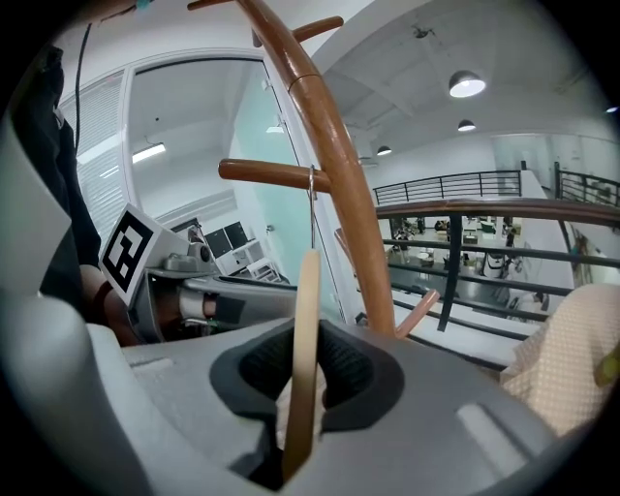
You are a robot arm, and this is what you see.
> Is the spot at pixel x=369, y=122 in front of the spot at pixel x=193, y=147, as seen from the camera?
No.
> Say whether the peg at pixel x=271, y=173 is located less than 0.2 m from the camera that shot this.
Yes.
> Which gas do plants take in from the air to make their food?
Carbon dioxide
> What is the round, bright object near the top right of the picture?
It is a lamp hanging from the ceiling.
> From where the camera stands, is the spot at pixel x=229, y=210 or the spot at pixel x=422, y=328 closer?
The spot at pixel x=422, y=328.
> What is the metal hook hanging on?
A wooden peg of the brown stand
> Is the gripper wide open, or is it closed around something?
It is closed around a thin wooden piece.
